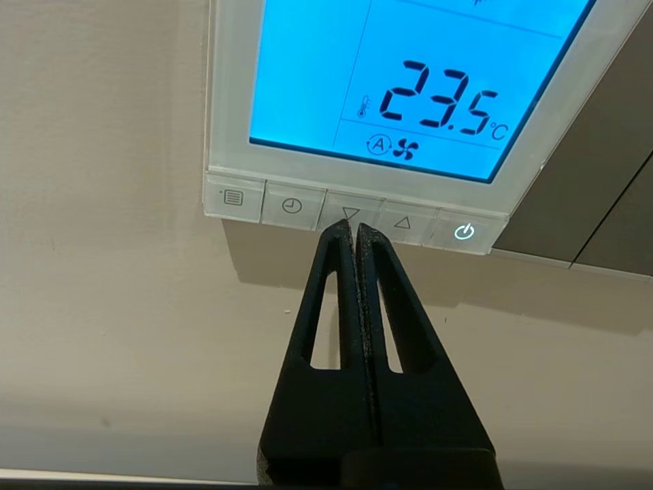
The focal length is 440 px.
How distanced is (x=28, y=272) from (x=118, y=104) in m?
0.084

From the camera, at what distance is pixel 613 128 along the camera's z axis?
11.3 cm

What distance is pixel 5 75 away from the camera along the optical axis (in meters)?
0.112

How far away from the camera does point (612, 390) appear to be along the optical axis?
22.8 cm

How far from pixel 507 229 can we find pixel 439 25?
6.4 centimetres

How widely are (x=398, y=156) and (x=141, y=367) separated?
15.9cm

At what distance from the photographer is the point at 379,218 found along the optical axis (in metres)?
0.125

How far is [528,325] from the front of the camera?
0.188 m

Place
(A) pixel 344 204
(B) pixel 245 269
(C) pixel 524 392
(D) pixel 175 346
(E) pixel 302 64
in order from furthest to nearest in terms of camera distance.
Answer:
(C) pixel 524 392 > (D) pixel 175 346 > (B) pixel 245 269 > (A) pixel 344 204 > (E) pixel 302 64

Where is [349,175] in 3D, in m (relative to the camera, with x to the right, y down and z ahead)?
(0.006, -0.018, 0.115)

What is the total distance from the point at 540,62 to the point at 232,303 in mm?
130

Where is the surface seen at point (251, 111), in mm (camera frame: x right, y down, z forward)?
(-18, -31, 103)

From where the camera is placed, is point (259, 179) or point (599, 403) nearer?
point (259, 179)

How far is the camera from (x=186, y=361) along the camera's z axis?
0.200m

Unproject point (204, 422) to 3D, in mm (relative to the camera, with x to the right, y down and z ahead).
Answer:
(-68, 98, 240)

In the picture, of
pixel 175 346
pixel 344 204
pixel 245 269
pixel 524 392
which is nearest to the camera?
pixel 344 204

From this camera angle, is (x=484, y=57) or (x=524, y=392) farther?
(x=524, y=392)

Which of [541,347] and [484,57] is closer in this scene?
[484,57]

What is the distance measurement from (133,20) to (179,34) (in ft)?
0.036

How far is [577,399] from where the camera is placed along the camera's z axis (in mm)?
233

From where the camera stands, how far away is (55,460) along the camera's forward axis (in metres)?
0.264

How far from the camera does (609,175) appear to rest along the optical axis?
12.1cm
